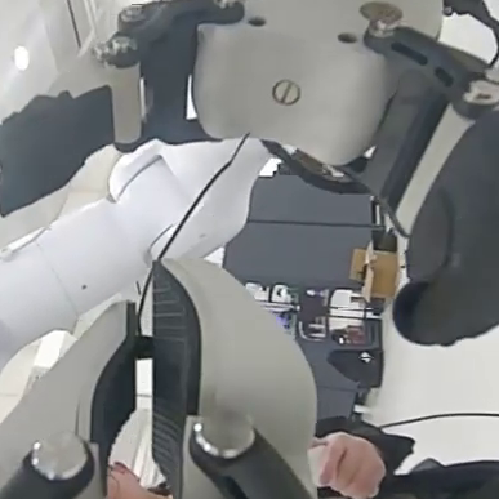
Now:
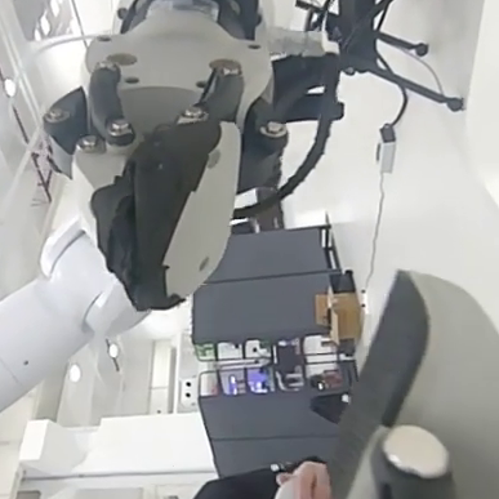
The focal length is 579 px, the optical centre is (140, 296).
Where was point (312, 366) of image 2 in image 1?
[336, 320]
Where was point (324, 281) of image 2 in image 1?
[366, 236]
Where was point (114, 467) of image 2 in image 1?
hidden
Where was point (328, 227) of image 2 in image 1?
hidden
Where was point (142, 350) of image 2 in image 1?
hidden
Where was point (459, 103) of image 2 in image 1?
out of view
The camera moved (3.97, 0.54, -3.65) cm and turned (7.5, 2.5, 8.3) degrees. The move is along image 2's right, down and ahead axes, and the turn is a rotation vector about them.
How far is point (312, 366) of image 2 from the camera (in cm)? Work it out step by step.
Match in image 1: (336, 320)
Lens distortion: small
With the camera's turn undone = (336, 320) rotated by (-7.5, -2.5, -8.3) degrees = (317, 369)
Parallax in x = 317 − 312 = 5 px, too small to triangulate
Depth ≈ 509.2 cm
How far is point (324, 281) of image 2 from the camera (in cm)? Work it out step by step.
Match in image 1: (366, 236)
Lens distortion: small
With the camera's turn undone = (366, 236) rotated by (-7.5, -2.5, -8.3) degrees = (330, 283)
Parallax in x = 330 − 324 = 6 px, too small to triangulate
Depth ≈ 497.2 cm
